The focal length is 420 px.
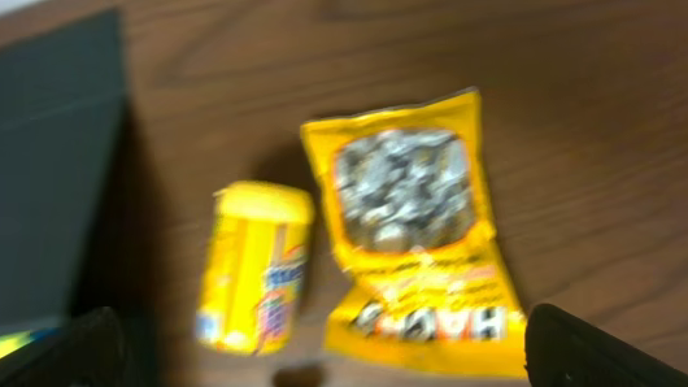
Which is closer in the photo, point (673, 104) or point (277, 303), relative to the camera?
point (277, 303)

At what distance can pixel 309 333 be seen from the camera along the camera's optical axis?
0.274 meters

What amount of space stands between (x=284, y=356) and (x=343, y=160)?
133mm

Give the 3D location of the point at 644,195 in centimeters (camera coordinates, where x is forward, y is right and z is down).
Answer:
(25.6, 17.5, 0.1)

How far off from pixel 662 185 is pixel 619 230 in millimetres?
36

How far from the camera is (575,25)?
0.903 ft

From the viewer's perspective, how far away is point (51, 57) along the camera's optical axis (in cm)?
33.4

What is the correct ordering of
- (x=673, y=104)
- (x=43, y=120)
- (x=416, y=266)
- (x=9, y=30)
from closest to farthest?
(x=416, y=266) < (x=673, y=104) < (x=43, y=120) < (x=9, y=30)

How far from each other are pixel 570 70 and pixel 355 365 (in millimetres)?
230

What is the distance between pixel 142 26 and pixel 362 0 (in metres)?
0.179

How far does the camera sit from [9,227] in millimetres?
261

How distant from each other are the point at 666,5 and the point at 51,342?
0.349m

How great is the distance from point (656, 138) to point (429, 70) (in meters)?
0.140

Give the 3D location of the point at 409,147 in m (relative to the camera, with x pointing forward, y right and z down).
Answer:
(0.251, 0.038, -0.027)

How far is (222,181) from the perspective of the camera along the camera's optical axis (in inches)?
11.71

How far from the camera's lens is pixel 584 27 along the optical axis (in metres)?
0.274

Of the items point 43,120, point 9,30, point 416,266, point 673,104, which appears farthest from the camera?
point 9,30

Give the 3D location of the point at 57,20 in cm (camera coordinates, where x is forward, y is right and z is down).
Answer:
(34.2, -24.7, -15.0)

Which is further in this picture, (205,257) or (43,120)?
(43,120)

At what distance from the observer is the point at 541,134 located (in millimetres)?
269

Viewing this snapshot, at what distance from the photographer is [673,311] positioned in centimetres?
24.6

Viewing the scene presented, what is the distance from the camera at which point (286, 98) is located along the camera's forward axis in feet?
0.980

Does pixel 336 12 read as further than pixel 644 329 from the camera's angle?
Yes
